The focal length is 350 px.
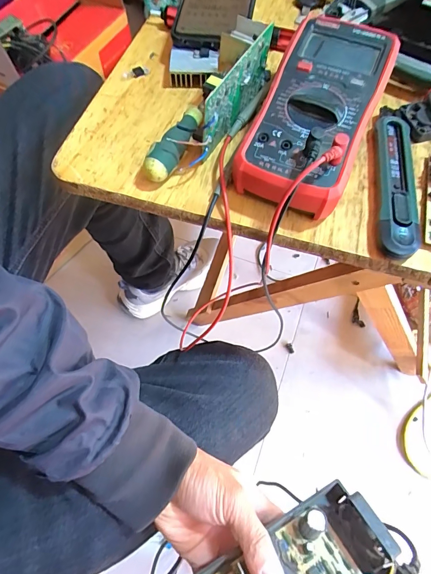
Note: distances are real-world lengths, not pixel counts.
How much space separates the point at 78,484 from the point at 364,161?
373 mm

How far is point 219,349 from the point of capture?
0.435 meters

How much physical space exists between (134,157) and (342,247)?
19.6cm

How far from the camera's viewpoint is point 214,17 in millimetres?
360

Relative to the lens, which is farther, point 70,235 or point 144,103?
point 70,235

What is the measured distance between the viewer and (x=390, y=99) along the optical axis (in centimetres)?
34.8

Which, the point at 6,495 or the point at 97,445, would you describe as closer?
the point at 97,445

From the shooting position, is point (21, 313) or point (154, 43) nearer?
point (21, 313)

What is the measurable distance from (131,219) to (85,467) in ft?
1.235

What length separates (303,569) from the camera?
0.301m

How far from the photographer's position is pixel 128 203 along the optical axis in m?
0.304

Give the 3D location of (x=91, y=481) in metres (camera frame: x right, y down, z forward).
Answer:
(-0.101, 0.159, 0.288)

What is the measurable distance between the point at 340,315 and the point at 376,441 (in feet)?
0.910

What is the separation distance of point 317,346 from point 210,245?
35.2 cm

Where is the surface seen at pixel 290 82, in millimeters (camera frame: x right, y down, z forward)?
(61, -169, 290)

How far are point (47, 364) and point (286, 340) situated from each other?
621mm

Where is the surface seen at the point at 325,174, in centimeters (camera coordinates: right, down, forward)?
(8.3, -8.5, 26.5)

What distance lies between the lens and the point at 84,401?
0.858 ft

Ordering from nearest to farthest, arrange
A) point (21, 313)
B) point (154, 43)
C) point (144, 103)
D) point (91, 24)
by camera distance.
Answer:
point (21, 313), point (144, 103), point (154, 43), point (91, 24)

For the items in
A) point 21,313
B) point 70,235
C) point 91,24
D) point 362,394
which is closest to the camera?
point 21,313

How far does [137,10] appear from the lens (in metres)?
1.182

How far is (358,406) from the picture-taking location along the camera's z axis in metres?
0.748

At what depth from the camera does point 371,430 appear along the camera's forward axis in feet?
2.388
